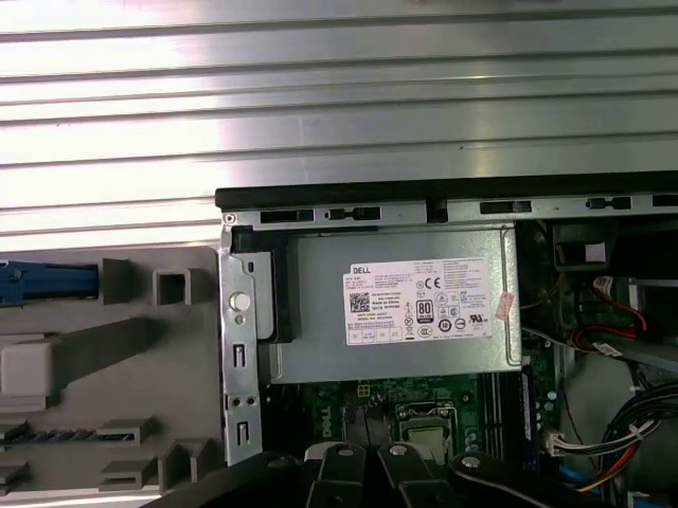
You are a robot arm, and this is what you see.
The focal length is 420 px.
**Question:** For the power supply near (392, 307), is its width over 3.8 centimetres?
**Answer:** Yep

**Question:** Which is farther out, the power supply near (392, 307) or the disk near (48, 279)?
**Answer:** The disk

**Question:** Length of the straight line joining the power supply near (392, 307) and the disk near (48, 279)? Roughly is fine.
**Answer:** 23 centimetres

